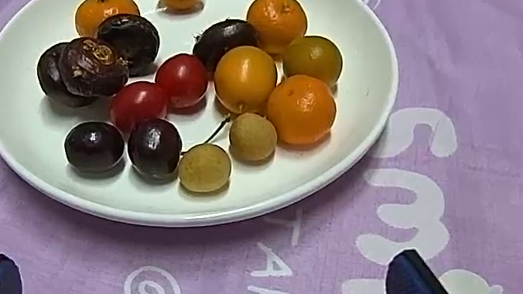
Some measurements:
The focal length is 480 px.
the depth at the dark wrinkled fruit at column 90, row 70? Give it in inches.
It's about 10.0 in away.
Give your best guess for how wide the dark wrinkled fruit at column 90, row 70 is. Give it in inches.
That'd be about 1.6 in.
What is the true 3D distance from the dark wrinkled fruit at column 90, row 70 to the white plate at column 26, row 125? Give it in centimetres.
About 5.5 cm apart.
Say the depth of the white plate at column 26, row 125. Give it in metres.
Approximately 0.269 m.
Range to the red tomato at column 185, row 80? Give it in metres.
It's about 0.268 m away.
